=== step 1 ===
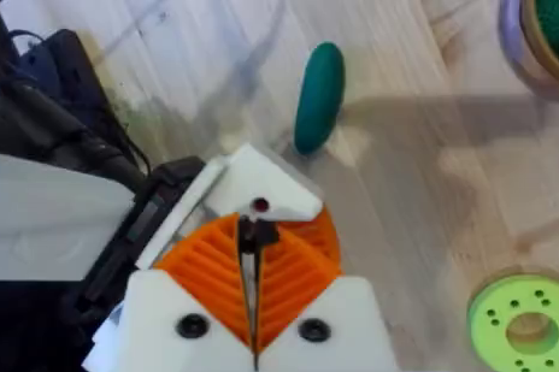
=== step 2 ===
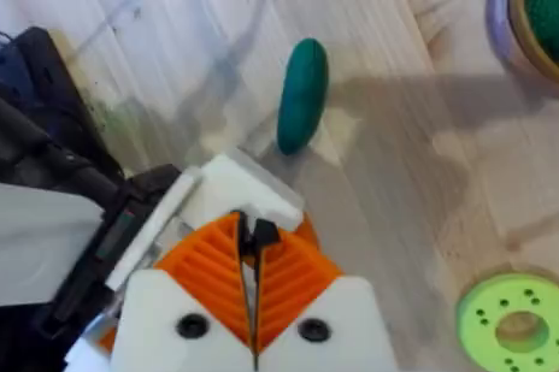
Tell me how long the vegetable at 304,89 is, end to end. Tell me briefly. The longest visible dimension of the vegetable at 304,89 is 89 mm.
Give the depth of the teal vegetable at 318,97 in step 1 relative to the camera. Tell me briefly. The z-distance from the camera to the teal vegetable at 318,97 in step 1 is 351 mm.
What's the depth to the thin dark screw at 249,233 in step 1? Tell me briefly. The camera is separated from the thin dark screw at 249,233 in step 1 by 185 mm.
